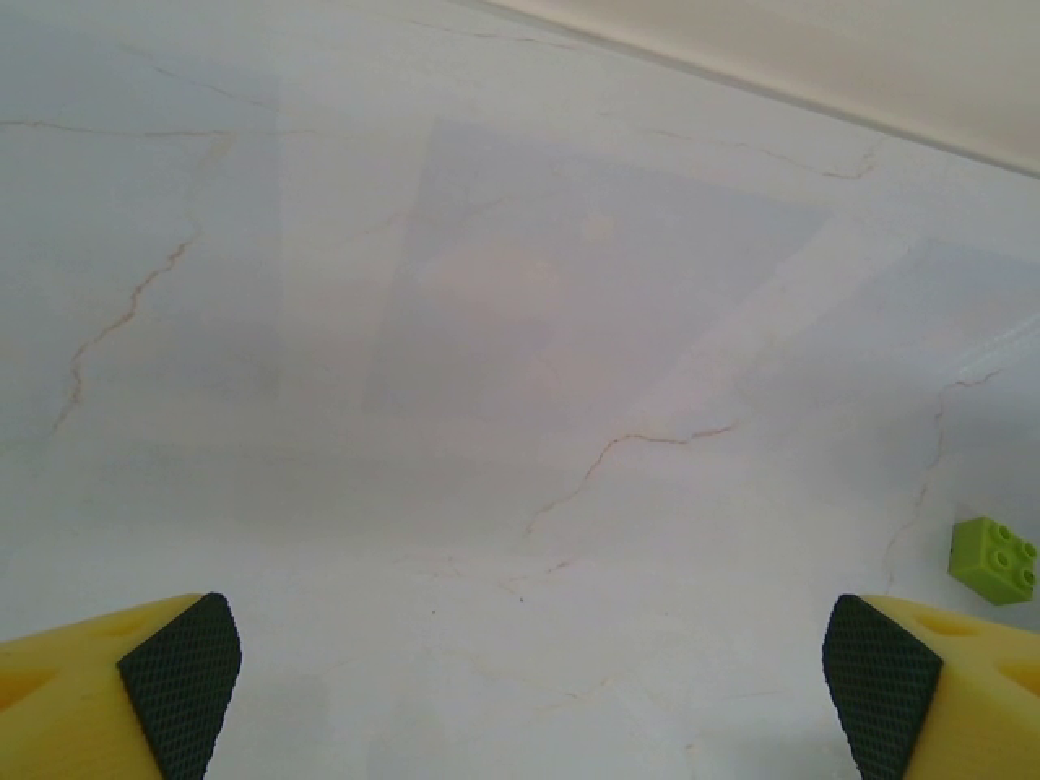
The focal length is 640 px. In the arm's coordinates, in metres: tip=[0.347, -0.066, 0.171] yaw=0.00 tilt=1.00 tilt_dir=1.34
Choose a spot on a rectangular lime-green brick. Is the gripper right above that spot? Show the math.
Rectangular lime-green brick: pixel (992, 559)
Where the gripper would land: (383, 697)
Gap right in the image ≈ 0.290 m
Gap up in the image ≈ 0.064 m
Image right, in the arm's axes = (cos(yaw), sin(yaw)) = (cos(0.00), sin(0.00)) = (1.000, 0.000)
Image up, in the arm's axes = (-sin(yaw), cos(yaw)) = (0.000, 1.000)
Move = gap right × image right + gap up × image up = 0.290 × (1.000, 0.000) + 0.064 × (0.000, 1.000) = (0.290, 0.064) m
New position = tip + move = (0.347, -0.066) + (0.290, 0.064) = (0.637, -0.002) m
Length of the move = √(0.290² + 0.064²) = 0.297 m
Lined up (within 0.02 m)? 0.297 ≥ 0.02, so no
